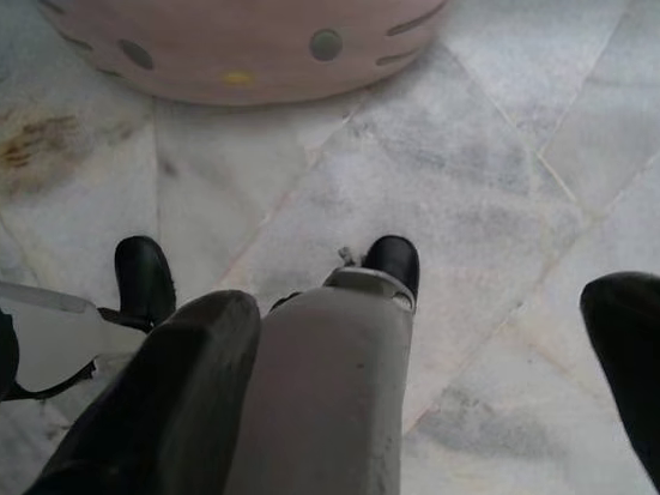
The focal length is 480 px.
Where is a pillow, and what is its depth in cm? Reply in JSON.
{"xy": [242, 49], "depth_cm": 45.0}
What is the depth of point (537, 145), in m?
0.584
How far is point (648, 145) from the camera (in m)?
0.577
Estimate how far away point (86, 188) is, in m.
0.638
